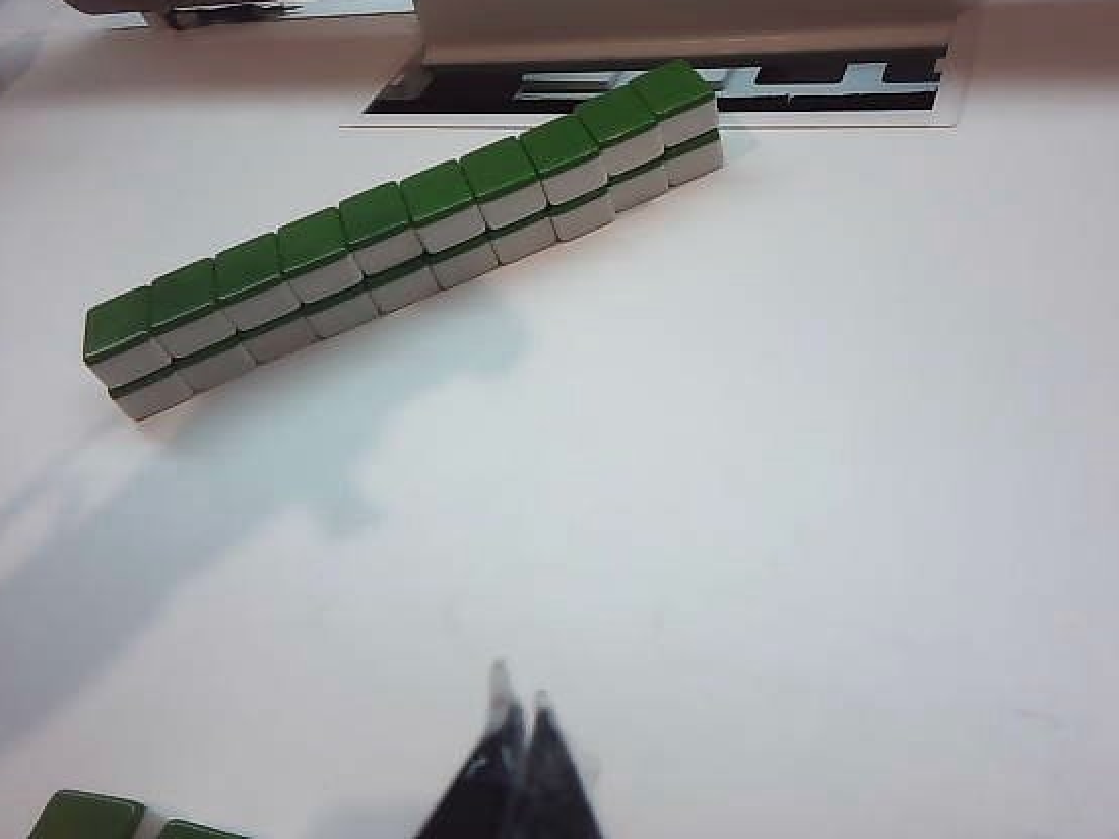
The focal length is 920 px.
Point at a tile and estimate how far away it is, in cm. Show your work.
Position in the image: (122, 352)
Endpoints: (83, 350), (149, 330)
Span in pixels = sqrt((149 - 83)^2 + (350 - 330)^2) = 69 px
Physical span ≈ 3.3 cm
Distance from the camera = focal length * physical span / span in pixels = 920 * 3.3 / 69 = 44.0 cm
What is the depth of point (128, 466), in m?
0.44
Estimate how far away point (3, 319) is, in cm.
56.4
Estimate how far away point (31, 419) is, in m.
0.49
